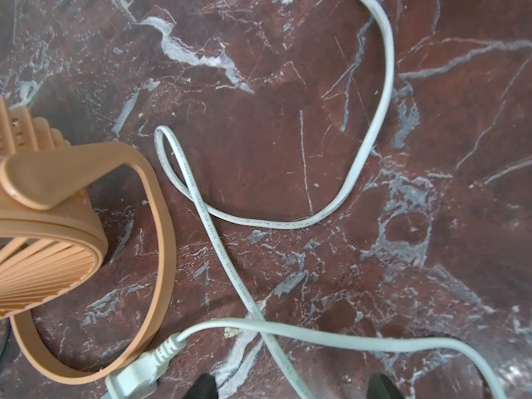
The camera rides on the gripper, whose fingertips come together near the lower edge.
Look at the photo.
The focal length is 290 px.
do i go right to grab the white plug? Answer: No
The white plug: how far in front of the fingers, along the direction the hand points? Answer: 4.1 cm ahead.
